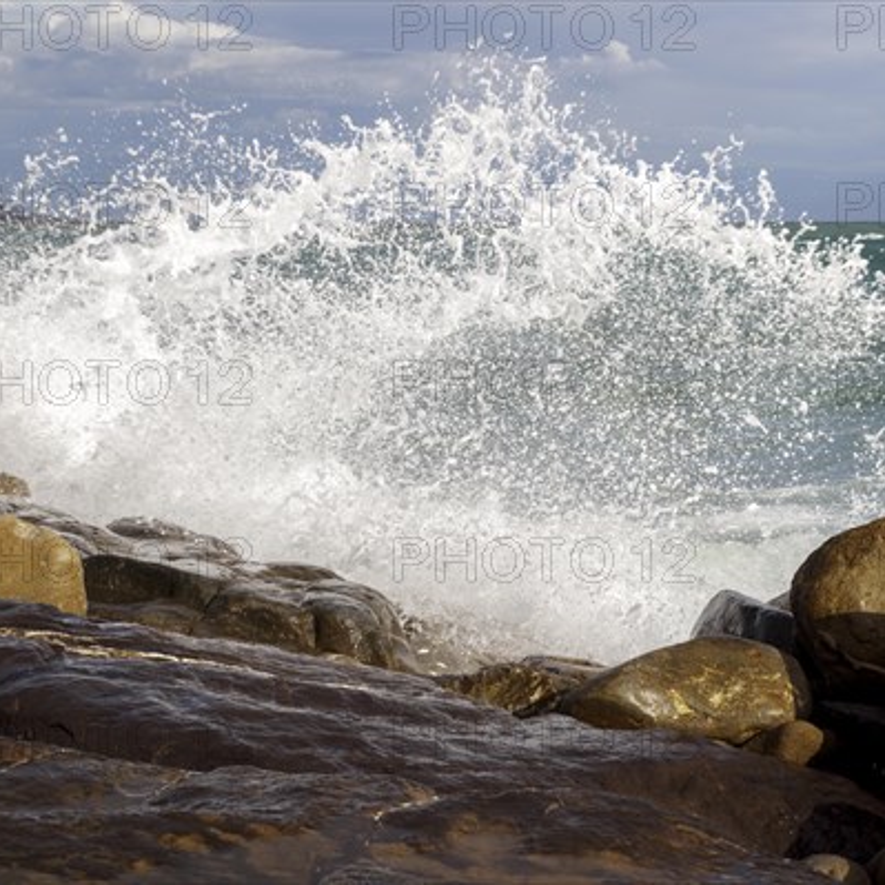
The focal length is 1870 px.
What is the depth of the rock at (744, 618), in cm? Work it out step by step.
Edges: (696, 618), (797, 637)
Physical size ≈ 38.1 cm
Size in the image = sqrt((797 - 696)^2 + (637 - 618)^2) = 103 px
Distance from the camera = focal length * physical size / size in the image = 1870 * 38.1 / 103 = 691.7 cm
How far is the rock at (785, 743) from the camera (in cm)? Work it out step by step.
Edges: (743, 748), (827, 736)
Physical size ≈ 26.9 cm
Size in the image = sqrt((827 - 743)^2 + (748 - 736)^2) = 85 px
Distance from the camera = focal length * physical size / size in the image = 1870 * 26.9 / 85 = 591.8 cm
